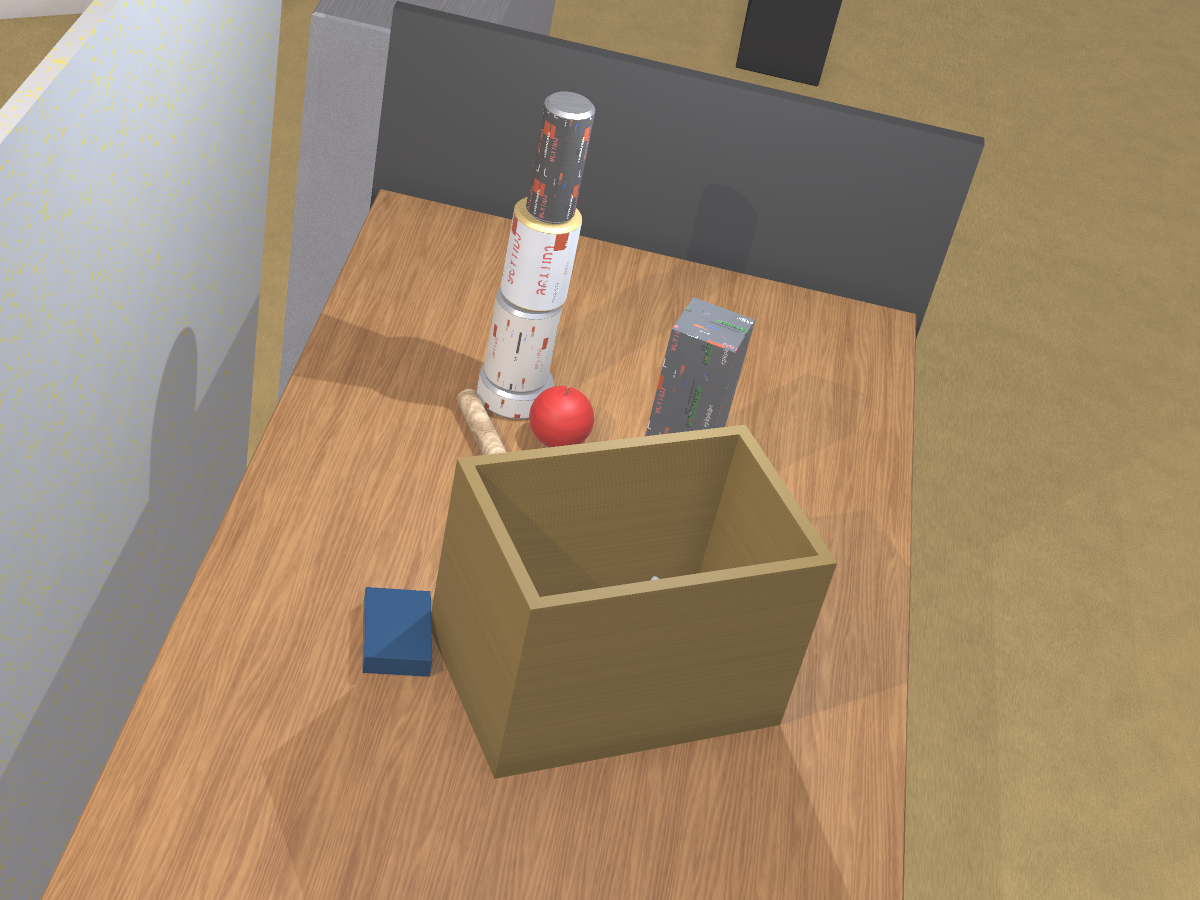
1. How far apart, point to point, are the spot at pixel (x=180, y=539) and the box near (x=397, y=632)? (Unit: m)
0.76 m.
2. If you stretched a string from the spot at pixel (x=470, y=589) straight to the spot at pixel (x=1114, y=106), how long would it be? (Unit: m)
3.27 m.
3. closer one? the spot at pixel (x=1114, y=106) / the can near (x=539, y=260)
The can near (x=539, y=260).
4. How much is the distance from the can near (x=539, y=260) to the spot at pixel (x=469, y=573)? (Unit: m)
0.43 m.
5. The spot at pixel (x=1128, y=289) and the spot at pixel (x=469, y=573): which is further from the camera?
The spot at pixel (x=1128, y=289).
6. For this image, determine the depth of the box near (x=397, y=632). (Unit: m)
1.80 m.
